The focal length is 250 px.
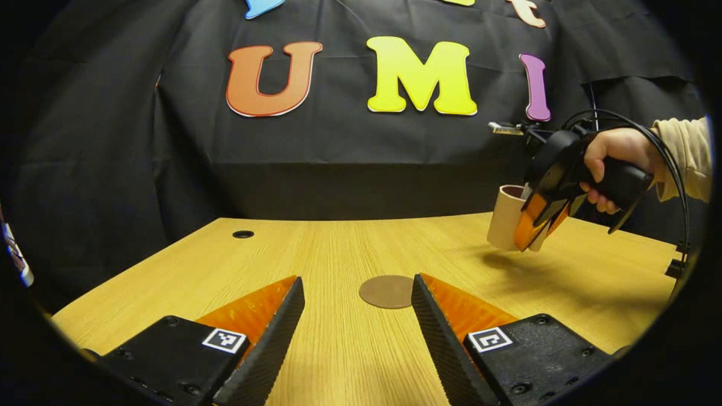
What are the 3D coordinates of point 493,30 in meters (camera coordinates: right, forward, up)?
(0.523, 0.577, 0.739)

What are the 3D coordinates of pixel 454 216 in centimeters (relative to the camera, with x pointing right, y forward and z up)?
(27.4, 66.8, -5.2)

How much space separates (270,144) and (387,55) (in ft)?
1.488

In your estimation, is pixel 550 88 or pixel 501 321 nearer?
pixel 501 321

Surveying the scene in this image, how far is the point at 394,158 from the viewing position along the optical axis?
634 mm

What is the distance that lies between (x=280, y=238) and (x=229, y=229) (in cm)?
15.8

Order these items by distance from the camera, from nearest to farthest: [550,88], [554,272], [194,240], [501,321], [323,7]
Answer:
1. [501,321]
2. [554,272]
3. [194,240]
4. [323,7]
5. [550,88]

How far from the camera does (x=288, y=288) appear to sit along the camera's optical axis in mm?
135

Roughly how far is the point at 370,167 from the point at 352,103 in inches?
8.35

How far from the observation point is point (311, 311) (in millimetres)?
247

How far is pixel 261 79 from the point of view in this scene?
0.550 m

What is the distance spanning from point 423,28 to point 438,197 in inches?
25.25

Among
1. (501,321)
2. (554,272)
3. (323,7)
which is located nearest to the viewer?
(501,321)

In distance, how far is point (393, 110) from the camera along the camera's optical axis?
2.022 feet

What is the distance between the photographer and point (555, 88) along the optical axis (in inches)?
24.65

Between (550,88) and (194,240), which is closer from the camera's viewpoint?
(194,240)

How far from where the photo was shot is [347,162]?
0.622m

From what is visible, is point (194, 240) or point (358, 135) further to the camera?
point (358, 135)

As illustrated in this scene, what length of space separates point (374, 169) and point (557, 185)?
47.8 centimetres

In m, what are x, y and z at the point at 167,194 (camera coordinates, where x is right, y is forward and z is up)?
(-0.542, 0.506, 0.009)

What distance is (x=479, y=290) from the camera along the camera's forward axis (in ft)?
0.906

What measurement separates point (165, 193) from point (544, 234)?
0.839 metres

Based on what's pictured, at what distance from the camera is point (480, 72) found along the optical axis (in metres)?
0.606
